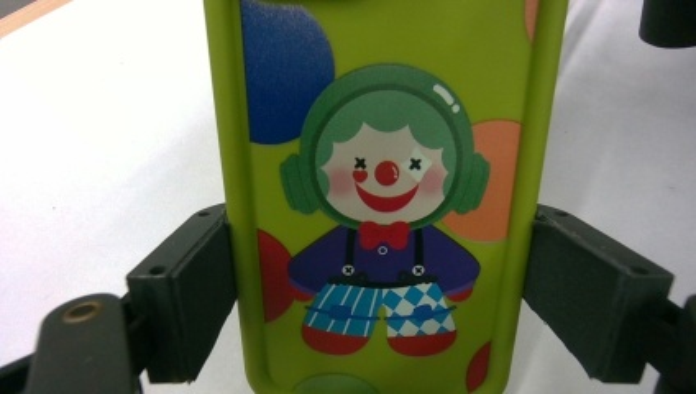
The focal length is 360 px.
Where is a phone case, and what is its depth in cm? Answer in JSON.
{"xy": [384, 94], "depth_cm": 7.4}
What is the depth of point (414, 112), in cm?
7.5
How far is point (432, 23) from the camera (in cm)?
7.1
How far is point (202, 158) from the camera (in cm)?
19.8
